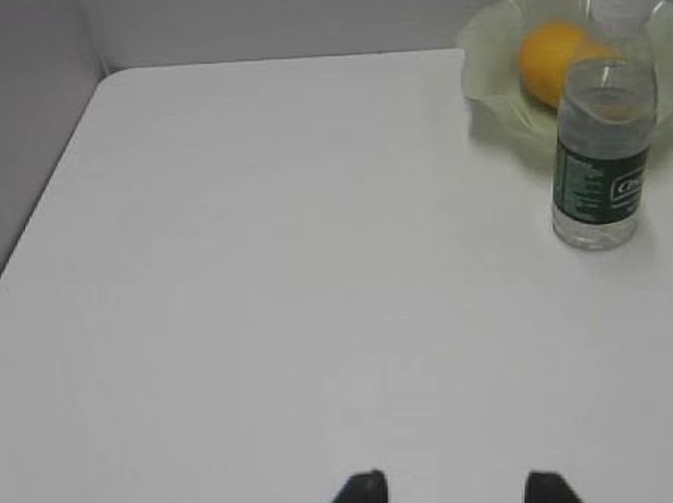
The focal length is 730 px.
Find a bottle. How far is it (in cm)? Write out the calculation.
Location: (609, 97)
Edge pixels: (559, 120), (654, 127)
Apparent size = √((654 - 559)² + (127 - 120)²) = 95 px
True size ≈ 5.6 cm
Distance from the camera = focal length · true size / apparent size = 730 · 5.6 / 95 = 43.0 cm
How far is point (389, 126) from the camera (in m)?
0.613
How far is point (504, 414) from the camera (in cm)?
41.7
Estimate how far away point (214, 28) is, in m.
0.670
